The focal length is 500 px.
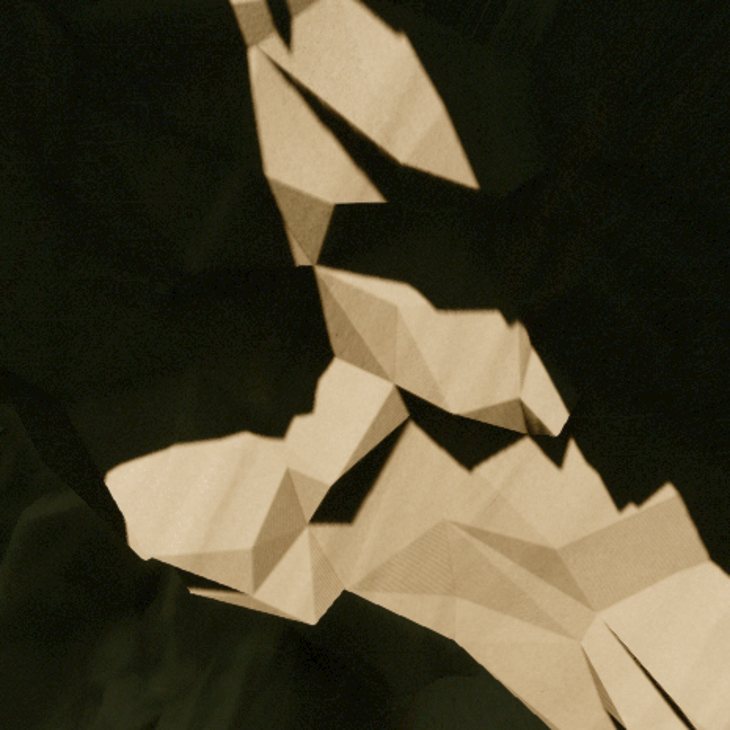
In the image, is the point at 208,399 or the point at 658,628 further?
the point at 658,628

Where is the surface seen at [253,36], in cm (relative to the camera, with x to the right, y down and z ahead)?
(-66, -192, 295)

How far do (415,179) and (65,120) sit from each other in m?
2.55

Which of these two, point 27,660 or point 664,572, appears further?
point 27,660

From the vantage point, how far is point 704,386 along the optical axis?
364 cm

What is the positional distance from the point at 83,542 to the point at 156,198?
7676mm

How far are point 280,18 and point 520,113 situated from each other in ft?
4.97

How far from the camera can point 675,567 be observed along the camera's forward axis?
4369 mm

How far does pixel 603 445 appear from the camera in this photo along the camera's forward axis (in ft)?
13.4

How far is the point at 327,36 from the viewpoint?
289 cm

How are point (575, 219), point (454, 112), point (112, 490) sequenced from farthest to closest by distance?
1. point (112, 490)
2. point (575, 219)
3. point (454, 112)

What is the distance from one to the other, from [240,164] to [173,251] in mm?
722

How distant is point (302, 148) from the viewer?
3144 millimetres

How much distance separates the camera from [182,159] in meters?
3.23

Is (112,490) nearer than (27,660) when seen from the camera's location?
Yes

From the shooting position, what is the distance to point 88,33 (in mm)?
2959

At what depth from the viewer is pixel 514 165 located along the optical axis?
321 cm

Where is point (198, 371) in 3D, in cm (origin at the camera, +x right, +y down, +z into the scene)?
(-133, 5, 389)

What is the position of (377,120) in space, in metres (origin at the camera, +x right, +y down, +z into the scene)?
(0.06, -1.42, 2.97)

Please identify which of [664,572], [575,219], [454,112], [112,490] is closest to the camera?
[454,112]

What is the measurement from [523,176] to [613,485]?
2.49 m

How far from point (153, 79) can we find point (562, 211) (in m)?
2.77

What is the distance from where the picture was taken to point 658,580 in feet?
14.5
